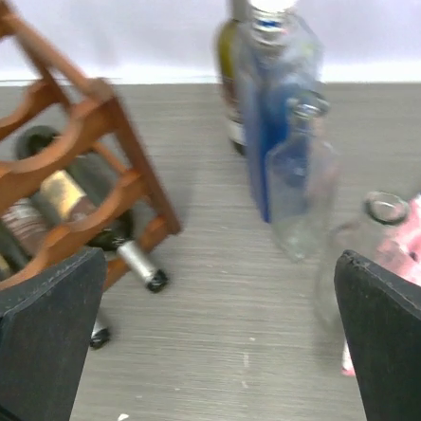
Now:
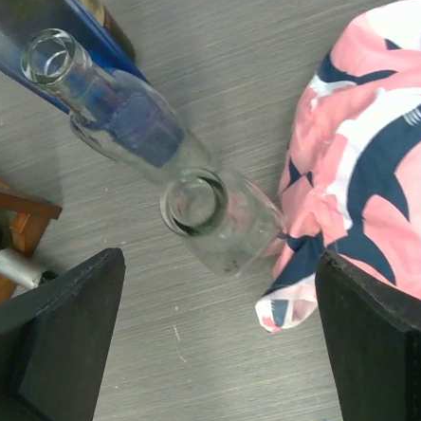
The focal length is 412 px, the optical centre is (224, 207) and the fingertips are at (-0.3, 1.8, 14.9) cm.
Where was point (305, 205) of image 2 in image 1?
[409, 271]
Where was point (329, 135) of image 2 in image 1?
out of view
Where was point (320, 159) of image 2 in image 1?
out of view
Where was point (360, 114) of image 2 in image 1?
out of view
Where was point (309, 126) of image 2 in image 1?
[414, 225]
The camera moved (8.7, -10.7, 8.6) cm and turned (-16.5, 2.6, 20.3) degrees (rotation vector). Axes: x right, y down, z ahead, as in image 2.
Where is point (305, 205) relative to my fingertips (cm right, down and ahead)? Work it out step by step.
Same point in image 1: (409, 271)
Lens distortion: small
Corrected for the turn = (409, 271) rotated by (16.5, -2.6, -20.3) degrees = (380, 89)
Disparity in y = 89 − 205 = -116 px
Pixels from centre = 89 − 207 = -118 px
Depth = (focal length × move down − pixels from centre × move ahead) ÷ disparity = (412 × (-10.7) − (-118) × 8.6) ÷ (-116) = (-4408.4 − (-1014.8)) ÷ (-116) = -3393.6 ÷ (-116) = 29.3 cm
Right of the camera = (x − centre x) × depth ÷ focal length = (305 − 224) × 29.3 ÷ 412 = 5.8 cm
Down from the camera = (y − centre y) × depth ÷ focal length = (205 − 207) × 29.3 ÷ 412 = -0.1 cm
Offset = (right, down, depth) − fingertips = (5.8, -0.1, 29.3) − (-0.3, 1.8, 14.9) = (6.1, -1.9, 14.4) cm
Between the fingers? no
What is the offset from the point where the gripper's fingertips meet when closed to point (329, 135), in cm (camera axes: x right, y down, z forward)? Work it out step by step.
Same point in image 1: out of view, so can't triangulate
Depth by eye ≈ 33.5 cm
Right of the camera ≈ 8.6 cm
Down from the camera ≈ -6.0 cm
Offset = (right, down, depth) − fingertips = (8.6, -6.0, 33.5) − (-0.3, 1.8, 14.9) = (8.9, -7.8, 18.6) cm
Between the fingers? no
